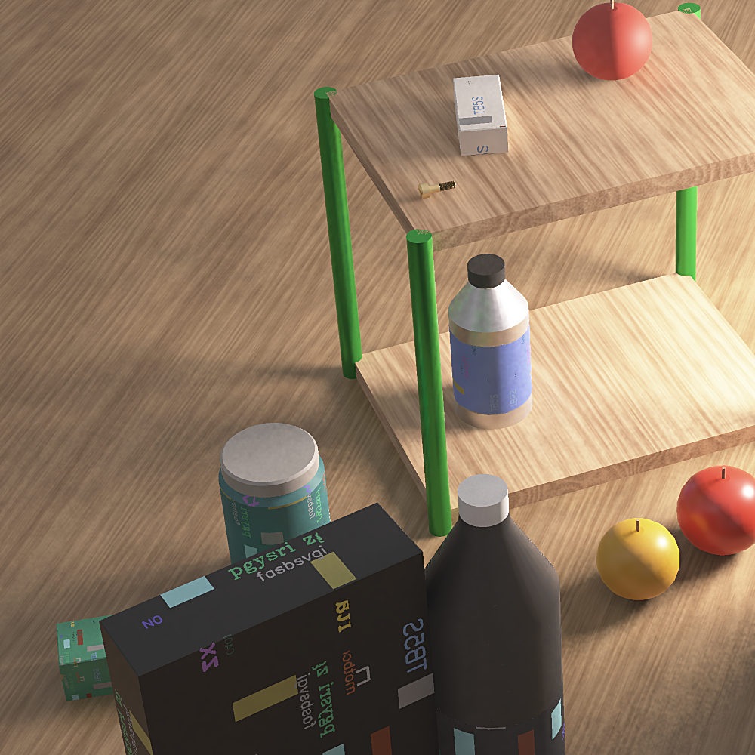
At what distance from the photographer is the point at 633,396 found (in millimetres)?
1865

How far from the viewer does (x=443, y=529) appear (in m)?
1.76

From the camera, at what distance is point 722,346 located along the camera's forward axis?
6.267 feet

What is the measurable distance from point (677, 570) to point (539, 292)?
0.41 m

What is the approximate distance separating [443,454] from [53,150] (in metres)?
0.73

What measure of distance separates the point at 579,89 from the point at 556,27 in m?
0.67

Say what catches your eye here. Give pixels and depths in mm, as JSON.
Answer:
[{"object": "bottle", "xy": [490, 347], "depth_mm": 1793}, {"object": "box", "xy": [480, 115], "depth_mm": 1690}]

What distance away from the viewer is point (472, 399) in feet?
6.01

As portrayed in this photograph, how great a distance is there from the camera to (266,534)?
1661 millimetres

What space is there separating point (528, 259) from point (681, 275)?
14.9cm

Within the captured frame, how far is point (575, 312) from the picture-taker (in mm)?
1965

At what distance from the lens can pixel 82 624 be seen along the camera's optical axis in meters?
1.66

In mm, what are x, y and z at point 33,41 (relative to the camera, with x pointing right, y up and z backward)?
(-379, 369, -2468)

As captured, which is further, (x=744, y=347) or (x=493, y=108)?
(x=744, y=347)

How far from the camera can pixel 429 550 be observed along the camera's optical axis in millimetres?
1757

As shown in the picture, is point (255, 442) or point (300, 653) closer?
point (300, 653)

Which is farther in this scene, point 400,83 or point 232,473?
point 400,83

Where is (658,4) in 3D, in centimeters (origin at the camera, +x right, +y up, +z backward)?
(30.5, 40.4, -243.2)
